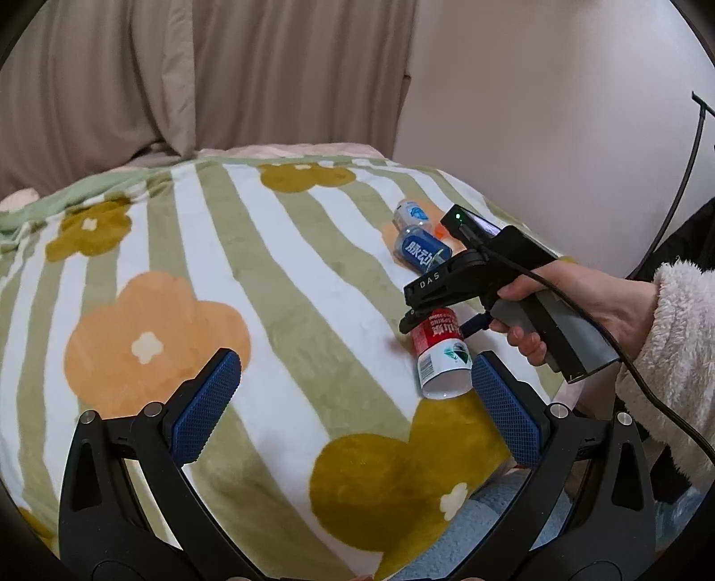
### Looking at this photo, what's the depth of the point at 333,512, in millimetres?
Close to 175mm.

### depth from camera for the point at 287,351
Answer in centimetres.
Around 29.8cm.

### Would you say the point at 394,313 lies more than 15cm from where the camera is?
Yes.

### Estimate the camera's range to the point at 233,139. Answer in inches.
It's about 32.3in away.

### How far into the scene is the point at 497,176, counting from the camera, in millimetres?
Close to 849mm.

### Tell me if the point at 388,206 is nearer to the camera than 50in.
Yes.

